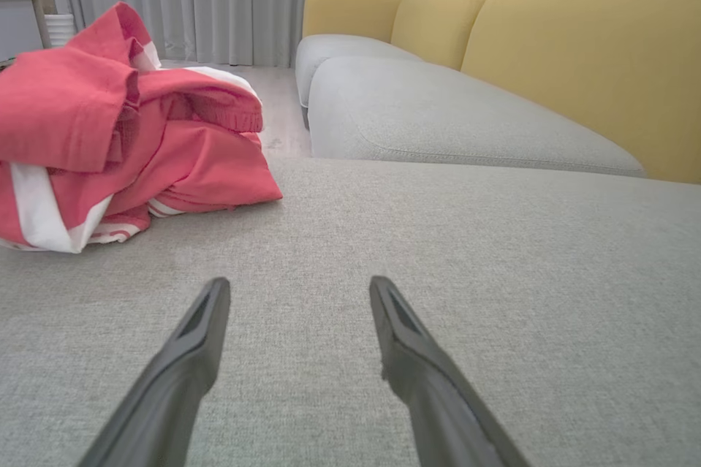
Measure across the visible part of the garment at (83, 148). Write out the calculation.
True size ≈ 11.8 cm
Edges: (56, 49), (109, 241)
Size in pixels = √((109 - 56)² + (241 - 49)²) = 199 px
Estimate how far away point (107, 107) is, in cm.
18.6
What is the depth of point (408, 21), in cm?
210.0
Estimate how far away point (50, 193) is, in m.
0.206
